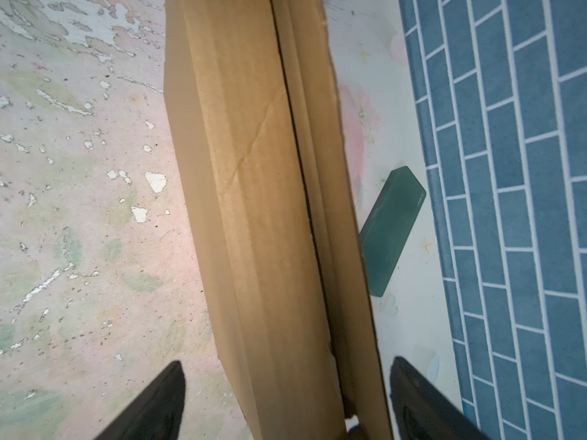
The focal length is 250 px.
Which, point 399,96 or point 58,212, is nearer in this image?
point 58,212

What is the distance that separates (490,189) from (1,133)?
0.62 m

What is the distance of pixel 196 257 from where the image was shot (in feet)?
0.87

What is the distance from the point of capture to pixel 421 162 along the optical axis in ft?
1.59

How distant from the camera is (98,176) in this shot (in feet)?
0.75

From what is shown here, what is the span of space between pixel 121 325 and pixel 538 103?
1.933ft

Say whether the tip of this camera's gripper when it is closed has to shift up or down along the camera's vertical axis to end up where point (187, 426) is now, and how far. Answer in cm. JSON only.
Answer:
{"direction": "down", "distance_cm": 15.0}

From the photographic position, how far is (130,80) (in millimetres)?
248

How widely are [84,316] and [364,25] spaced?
53.6cm

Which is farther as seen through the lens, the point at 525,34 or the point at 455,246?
the point at 455,246

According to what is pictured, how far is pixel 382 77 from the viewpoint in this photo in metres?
0.44

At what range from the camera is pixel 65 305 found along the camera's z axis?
0.685 ft

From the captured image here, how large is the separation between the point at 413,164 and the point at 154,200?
17.03 inches

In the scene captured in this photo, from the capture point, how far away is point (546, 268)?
392mm

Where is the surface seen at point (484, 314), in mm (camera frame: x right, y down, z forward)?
(357, 167, 475)

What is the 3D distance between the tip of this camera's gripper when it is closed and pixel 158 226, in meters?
0.21

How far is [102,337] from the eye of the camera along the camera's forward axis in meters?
0.22

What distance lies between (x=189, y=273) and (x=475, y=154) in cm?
49.4

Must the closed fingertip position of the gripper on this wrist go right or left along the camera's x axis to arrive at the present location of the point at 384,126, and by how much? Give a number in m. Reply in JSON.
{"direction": "right", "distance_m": 0.160}

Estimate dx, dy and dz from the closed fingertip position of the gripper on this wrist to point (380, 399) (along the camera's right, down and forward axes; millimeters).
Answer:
(42, 17, 12)

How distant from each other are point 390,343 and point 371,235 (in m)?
0.18

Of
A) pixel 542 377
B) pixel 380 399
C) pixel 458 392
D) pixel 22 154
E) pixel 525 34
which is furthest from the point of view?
pixel 458 392

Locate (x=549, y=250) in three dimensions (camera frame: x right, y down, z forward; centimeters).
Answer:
(38.2, 4.3, 38.6)

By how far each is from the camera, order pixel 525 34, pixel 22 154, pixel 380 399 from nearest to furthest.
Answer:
pixel 380 399 → pixel 22 154 → pixel 525 34

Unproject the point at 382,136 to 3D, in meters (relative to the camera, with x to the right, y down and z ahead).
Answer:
(0.150, -0.131, 0.434)

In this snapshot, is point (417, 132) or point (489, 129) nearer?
point (489, 129)

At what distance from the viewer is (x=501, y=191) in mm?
426
